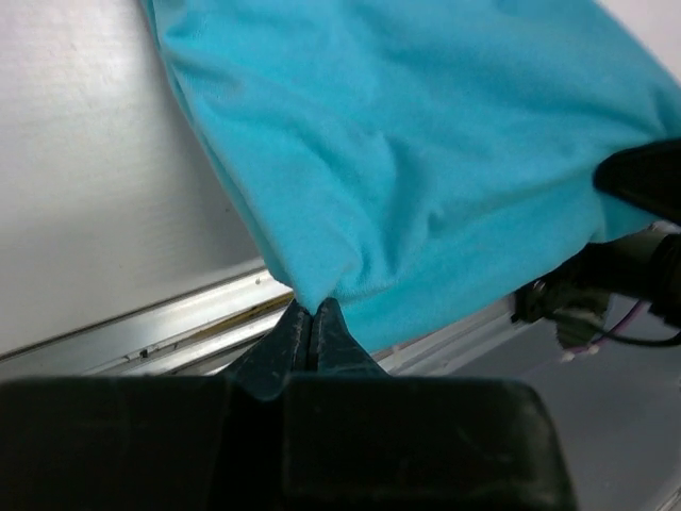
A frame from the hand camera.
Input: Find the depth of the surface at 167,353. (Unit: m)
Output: 0.224
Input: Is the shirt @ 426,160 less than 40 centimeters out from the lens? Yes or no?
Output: yes
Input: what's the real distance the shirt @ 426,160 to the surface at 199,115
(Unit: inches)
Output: 3.5
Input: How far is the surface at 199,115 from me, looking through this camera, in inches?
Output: 6.3
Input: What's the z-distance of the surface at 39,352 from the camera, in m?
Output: 0.194
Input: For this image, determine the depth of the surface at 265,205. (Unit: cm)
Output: 14.3
